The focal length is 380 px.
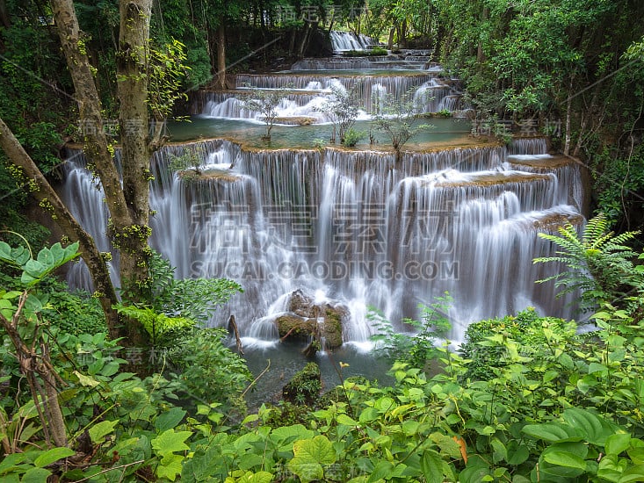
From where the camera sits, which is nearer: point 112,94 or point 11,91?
point 11,91

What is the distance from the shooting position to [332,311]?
754 cm

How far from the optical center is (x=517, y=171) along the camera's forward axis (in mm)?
8326

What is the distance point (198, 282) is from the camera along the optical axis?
12.4ft

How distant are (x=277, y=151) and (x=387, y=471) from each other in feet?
25.5

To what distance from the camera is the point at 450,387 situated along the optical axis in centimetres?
169

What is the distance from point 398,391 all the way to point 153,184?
7714 mm

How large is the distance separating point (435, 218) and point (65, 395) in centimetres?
732

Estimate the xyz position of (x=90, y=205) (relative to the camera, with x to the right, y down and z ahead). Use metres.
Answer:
(-5.20, -0.82, 8.61)

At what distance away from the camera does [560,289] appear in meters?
7.92

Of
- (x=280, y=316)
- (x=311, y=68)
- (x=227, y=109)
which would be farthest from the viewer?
(x=311, y=68)

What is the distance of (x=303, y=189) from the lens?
27.9 ft

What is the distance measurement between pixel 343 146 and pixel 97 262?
6.43m

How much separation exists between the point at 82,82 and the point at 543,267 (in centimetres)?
814

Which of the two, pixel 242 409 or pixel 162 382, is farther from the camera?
pixel 242 409

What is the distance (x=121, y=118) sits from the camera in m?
3.28

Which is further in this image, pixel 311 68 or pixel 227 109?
pixel 311 68

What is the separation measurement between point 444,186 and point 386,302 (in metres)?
2.69

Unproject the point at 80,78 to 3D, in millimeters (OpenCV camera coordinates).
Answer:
(-1940, -1308, 3072)

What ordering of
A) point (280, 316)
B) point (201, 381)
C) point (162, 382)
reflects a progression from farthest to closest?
point (280, 316) > point (201, 381) > point (162, 382)

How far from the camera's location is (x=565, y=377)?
1733 millimetres

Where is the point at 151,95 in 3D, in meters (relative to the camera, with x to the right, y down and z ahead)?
(-1.57, -1.35, 3.52)

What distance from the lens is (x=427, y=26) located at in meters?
19.8
